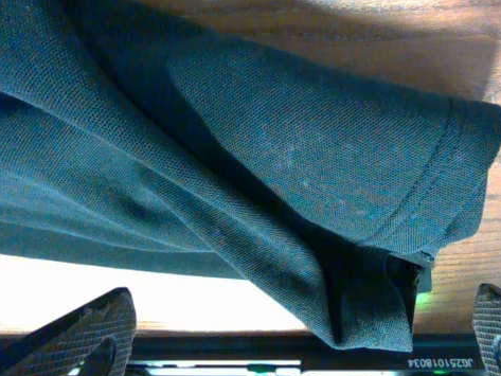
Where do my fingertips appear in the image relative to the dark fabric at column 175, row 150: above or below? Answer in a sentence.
In the image, the fingertips are below the dark fabric at column 175, row 150.

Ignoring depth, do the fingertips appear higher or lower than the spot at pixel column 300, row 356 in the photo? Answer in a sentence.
In the photo, the fingertips appear higher than the spot at pixel column 300, row 356.

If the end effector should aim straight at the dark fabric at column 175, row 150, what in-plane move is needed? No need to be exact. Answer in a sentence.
Move the gripper 5cm to the left and 3cm up.

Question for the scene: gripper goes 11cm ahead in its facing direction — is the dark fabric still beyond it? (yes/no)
No

